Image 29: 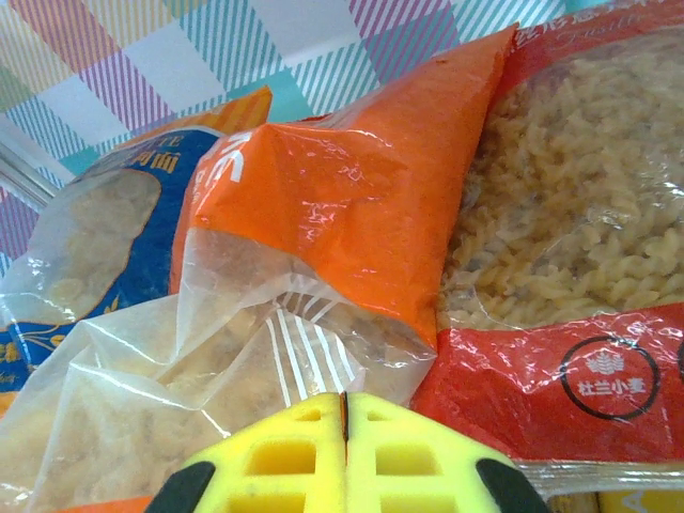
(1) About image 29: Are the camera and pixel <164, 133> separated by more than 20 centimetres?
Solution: Yep
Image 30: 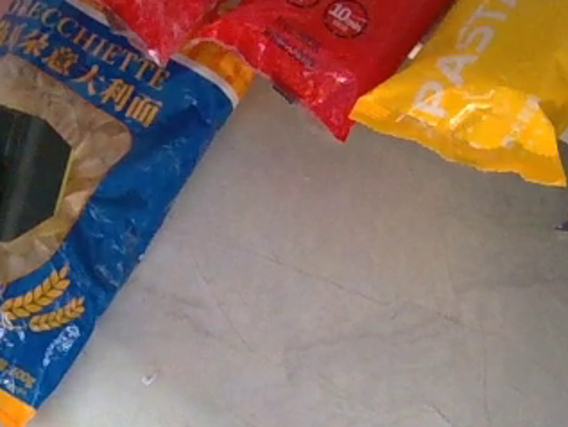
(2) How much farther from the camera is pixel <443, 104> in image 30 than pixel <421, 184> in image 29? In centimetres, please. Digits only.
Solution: 17.6
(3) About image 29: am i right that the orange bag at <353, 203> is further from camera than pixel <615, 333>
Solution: Yep
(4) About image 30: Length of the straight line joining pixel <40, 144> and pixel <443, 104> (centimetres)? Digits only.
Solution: 17.5
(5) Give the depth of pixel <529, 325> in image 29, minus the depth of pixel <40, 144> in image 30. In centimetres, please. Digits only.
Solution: -17.6
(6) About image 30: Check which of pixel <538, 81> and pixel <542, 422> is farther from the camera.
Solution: pixel <542, 422>
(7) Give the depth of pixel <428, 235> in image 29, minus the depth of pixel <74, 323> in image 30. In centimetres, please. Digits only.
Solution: -21.0
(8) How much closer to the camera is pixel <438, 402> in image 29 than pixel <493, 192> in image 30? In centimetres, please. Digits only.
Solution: 27.3
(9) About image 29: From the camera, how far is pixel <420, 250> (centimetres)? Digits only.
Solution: 13.4
